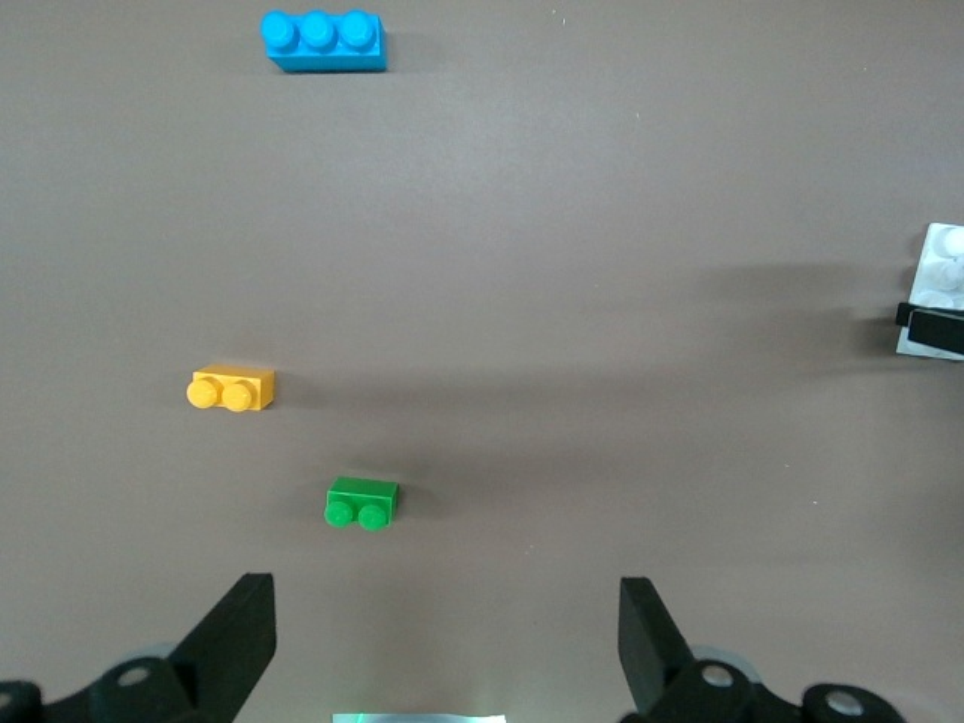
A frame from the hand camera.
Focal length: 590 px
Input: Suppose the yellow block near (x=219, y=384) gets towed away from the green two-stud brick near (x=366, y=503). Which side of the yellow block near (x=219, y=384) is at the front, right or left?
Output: left
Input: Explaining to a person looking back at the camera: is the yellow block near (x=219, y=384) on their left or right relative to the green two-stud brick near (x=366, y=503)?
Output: right
